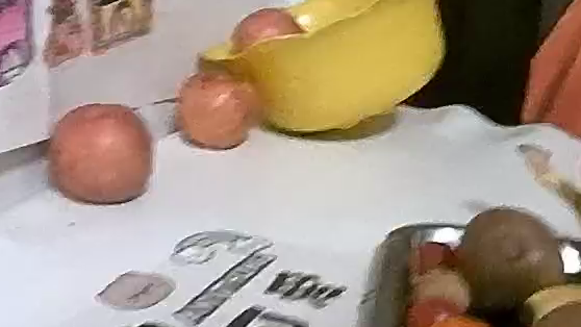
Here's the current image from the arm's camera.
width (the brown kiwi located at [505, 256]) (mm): 49
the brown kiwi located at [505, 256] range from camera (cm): 35.8
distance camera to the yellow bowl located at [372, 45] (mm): 576
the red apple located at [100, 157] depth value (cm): 44.5
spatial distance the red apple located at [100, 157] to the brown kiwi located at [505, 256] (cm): 24.9
